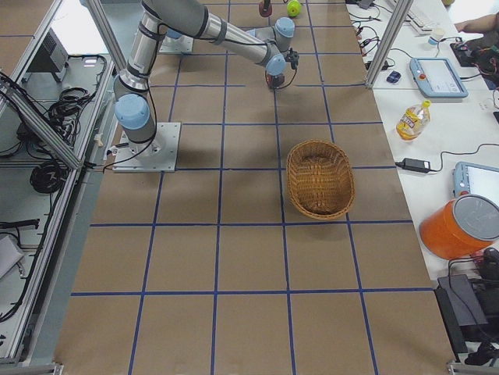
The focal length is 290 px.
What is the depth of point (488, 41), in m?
1.779
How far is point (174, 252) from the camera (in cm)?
101.1
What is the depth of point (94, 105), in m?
2.264
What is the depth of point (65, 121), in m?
2.126
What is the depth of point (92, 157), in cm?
216.5
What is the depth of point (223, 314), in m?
0.913
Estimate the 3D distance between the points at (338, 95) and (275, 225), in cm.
74.3
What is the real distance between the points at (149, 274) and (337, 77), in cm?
123.8
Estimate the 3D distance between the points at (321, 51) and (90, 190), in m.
1.757
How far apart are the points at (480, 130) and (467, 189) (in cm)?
40.7
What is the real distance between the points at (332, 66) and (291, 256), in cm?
102.4
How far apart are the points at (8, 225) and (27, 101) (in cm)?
79.0
